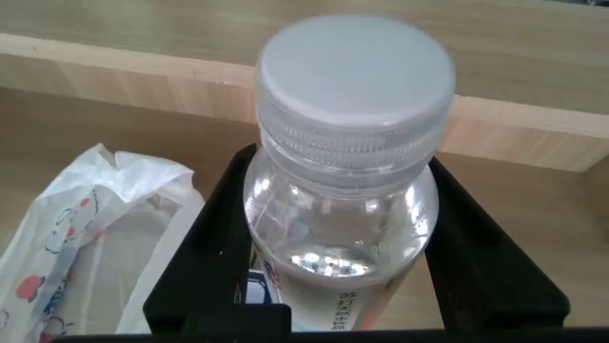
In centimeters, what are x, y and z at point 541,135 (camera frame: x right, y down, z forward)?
(38.7, -5.7, 49.8)

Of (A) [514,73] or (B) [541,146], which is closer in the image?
(A) [514,73]

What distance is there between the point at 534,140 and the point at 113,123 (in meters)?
0.738

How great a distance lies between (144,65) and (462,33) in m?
0.327

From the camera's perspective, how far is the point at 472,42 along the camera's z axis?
1.035 feet

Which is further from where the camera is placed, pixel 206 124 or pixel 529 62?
pixel 206 124

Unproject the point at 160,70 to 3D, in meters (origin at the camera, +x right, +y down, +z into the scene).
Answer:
(-0.141, -0.099, 0.304)

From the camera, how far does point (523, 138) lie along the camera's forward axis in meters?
0.510

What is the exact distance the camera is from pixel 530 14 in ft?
1.131

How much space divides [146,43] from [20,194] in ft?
1.286

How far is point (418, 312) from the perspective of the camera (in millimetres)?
418

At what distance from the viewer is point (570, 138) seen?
496 mm

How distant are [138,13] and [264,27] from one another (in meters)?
0.138

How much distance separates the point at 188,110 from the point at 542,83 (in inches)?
20.54

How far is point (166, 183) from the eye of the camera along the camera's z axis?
37.4 cm

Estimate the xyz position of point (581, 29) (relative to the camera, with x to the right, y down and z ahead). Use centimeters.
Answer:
(30.3, -15.4, 33.4)

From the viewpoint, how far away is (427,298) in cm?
42.8

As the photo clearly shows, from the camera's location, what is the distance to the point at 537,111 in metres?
0.275

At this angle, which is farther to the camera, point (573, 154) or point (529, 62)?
point (573, 154)

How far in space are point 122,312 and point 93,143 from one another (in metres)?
0.304

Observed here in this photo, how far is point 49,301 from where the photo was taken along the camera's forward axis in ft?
1.295
